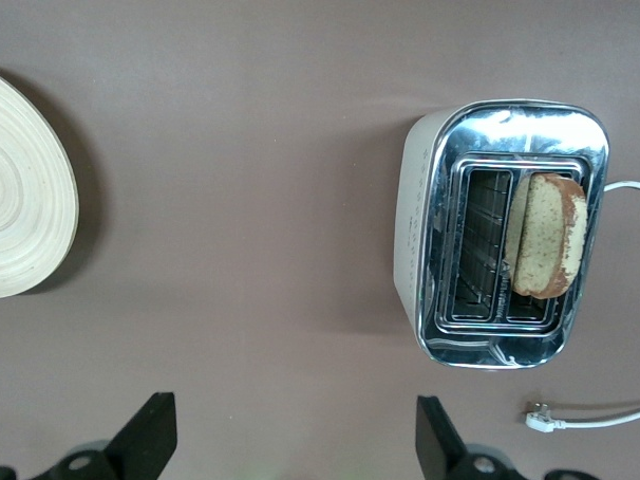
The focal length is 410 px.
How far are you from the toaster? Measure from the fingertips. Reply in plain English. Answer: From the end effector fingertips to the toaster it is 30.7 centimeters.
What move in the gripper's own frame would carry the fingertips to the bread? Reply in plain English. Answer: Along the gripper's own axes, the bread is offset from the fingertips by 19.0 centimeters right, 5.6 centimeters up and 17.3 centimeters forward.
